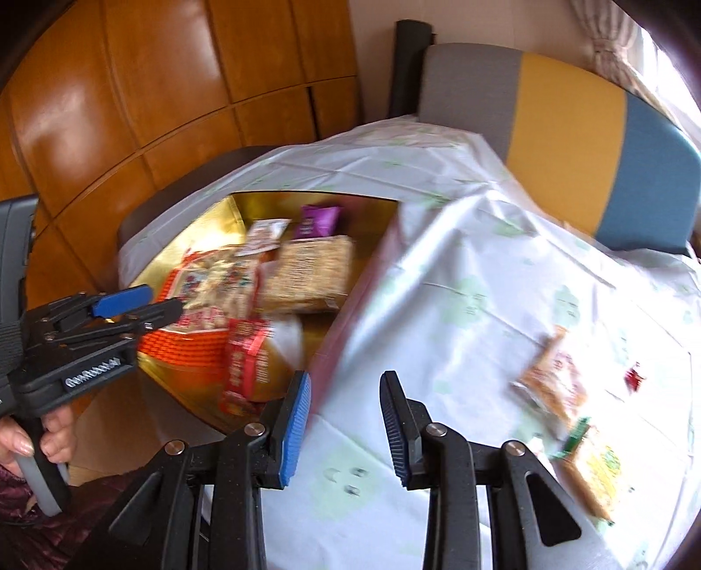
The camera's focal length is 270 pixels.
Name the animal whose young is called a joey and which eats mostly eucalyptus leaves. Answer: Koala
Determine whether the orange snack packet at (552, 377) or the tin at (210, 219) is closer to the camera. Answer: The orange snack packet.
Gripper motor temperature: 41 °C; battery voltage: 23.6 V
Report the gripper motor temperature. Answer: 41 °C
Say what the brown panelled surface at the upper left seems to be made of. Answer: Polished wood
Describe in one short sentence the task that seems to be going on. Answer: Someone seems to be using hand-held grippers to move packaged snacks into or out of a box.
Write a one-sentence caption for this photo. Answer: Hand-held grippers reach toward a shiny gold-lined box of snacks on a covered table.
